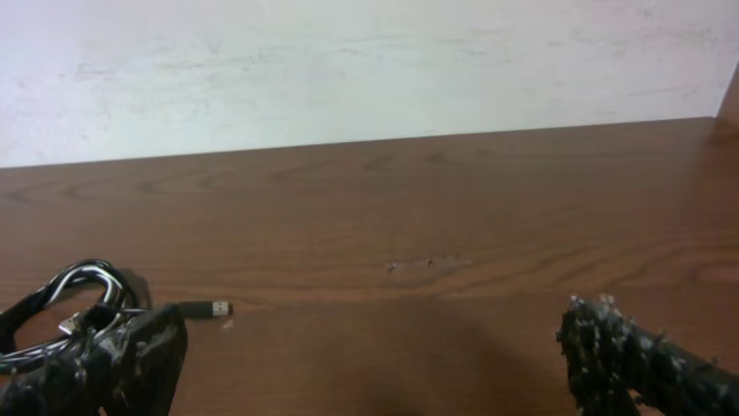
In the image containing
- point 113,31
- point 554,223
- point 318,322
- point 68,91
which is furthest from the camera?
point 68,91

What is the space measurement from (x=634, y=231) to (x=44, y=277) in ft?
1.964

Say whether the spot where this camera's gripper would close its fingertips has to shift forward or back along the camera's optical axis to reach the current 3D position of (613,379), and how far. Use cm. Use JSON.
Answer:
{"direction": "back", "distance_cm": 1.9}

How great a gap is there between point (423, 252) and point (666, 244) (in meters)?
0.229

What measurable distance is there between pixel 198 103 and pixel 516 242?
0.497m

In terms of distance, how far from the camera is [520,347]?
0.892 feet

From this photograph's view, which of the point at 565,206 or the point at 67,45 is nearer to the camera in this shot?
the point at 565,206

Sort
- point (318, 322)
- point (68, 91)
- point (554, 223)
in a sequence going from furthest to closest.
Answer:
point (68, 91), point (554, 223), point (318, 322)

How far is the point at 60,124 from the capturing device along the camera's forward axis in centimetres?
59.4

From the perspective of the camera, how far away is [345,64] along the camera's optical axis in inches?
21.50

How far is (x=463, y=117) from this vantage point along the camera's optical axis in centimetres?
59.0

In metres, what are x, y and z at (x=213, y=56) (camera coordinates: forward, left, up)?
(0.540, 0.222, 0.218)

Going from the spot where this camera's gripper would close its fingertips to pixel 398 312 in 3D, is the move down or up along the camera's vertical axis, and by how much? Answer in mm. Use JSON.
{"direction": "down", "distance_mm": 52}

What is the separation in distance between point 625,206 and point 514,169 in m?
0.134

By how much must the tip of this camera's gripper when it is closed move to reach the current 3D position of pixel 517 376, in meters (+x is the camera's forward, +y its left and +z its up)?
(0.158, -0.103, -0.081)

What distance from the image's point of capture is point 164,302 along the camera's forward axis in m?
0.339

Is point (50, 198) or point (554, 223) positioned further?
point (50, 198)

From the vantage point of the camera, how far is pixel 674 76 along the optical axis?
1.843ft

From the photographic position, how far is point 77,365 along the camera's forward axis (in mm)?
65

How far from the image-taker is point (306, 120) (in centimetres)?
59.1

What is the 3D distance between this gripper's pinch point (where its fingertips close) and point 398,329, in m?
0.209

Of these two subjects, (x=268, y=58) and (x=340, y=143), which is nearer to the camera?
(x=268, y=58)

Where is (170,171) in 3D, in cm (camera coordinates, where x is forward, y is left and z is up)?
(56.8, 29.8, 5.3)

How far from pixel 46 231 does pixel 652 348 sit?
1.922ft

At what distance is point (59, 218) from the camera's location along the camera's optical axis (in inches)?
18.77

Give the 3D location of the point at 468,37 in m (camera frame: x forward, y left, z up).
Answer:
(0.529, -0.145, 0.239)

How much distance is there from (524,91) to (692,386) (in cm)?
58.1
